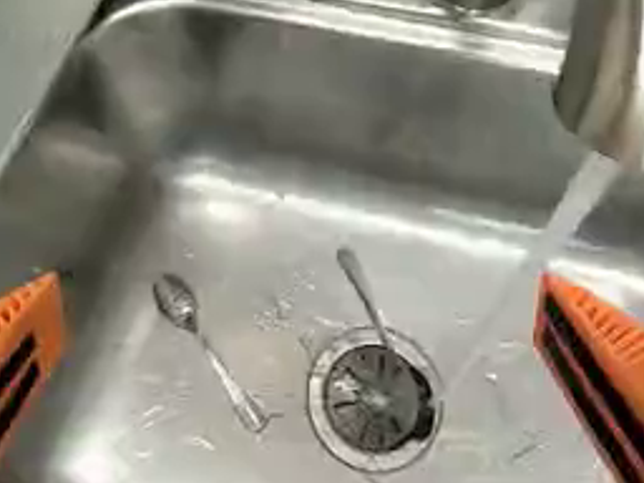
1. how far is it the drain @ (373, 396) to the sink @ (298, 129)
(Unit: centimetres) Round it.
24 cm.
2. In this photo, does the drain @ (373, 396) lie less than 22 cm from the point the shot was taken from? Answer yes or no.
No.
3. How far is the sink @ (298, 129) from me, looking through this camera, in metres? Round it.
0.51 m.
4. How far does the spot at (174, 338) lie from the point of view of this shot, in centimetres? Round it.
54 cm.
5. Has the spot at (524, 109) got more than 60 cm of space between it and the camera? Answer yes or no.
No.
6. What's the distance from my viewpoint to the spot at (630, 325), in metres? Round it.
0.15 m.
